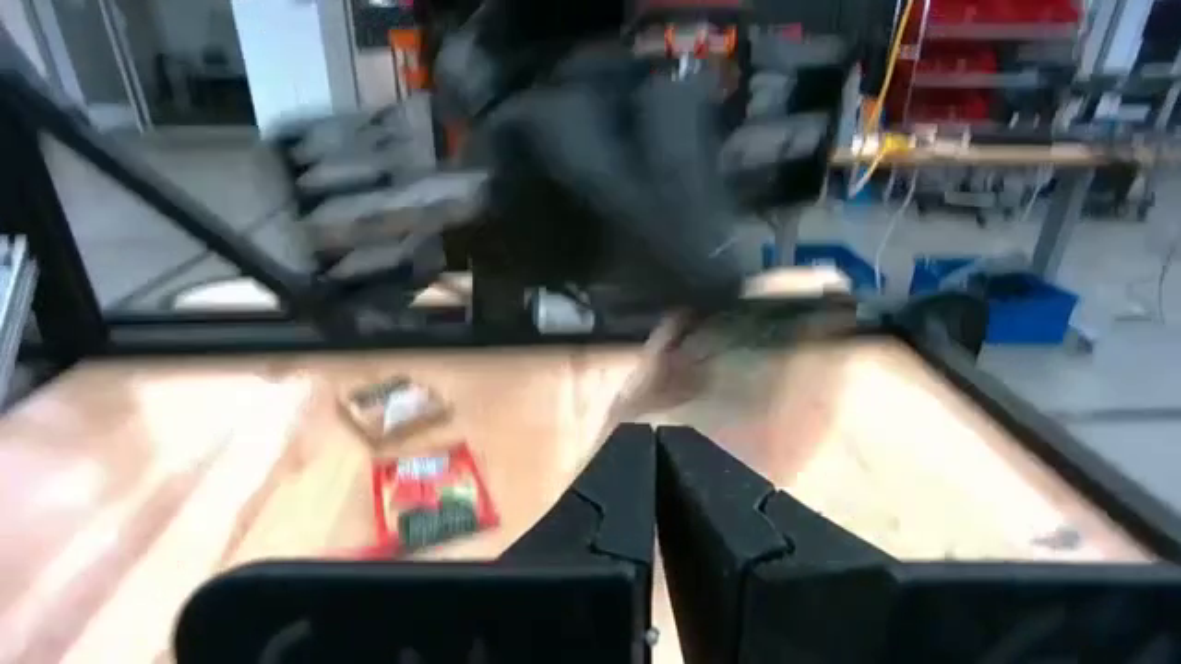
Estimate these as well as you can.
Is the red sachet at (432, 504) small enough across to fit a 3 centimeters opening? No.
